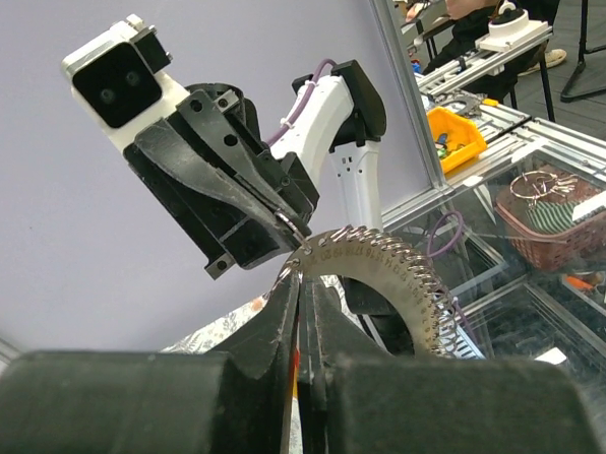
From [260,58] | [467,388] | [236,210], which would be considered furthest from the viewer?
[260,58]

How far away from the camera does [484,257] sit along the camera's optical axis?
703mm

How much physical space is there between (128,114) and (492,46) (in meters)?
1.37

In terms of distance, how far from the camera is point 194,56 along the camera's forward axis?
0.69 metres

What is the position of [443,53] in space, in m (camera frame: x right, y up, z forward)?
(0.532, 0.656, 1.488)

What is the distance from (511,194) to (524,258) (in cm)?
18.1

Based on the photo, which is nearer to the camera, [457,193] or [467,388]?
[467,388]

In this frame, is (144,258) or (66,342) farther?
(66,342)

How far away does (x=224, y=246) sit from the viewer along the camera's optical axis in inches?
9.14

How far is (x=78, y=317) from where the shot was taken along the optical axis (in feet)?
2.90

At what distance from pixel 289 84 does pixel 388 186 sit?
324mm

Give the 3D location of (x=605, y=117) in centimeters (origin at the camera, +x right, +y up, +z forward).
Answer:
(160.9, 58.4, 207.1)

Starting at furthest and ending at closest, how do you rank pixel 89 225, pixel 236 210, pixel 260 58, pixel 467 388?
pixel 89 225, pixel 260 58, pixel 236 210, pixel 467 388

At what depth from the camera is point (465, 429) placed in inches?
1.15

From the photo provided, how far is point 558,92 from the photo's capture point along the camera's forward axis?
7.908 ft

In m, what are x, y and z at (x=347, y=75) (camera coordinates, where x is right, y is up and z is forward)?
(0.057, 0.194, 0.508)

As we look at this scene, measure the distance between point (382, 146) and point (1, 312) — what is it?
887mm

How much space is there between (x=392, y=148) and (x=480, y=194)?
0.21 meters

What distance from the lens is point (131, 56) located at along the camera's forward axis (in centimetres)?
23.0

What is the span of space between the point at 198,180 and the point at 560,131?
93.0 centimetres

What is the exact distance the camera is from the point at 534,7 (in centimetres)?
133.4

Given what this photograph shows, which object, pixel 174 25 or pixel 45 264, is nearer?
pixel 174 25

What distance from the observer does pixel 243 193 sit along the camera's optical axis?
19.1 centimetres
